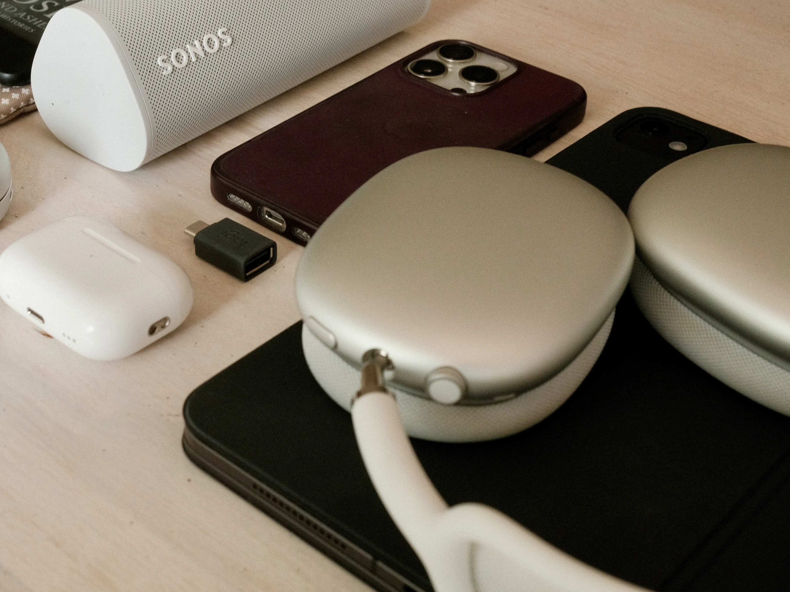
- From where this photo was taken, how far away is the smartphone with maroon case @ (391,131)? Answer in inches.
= 21
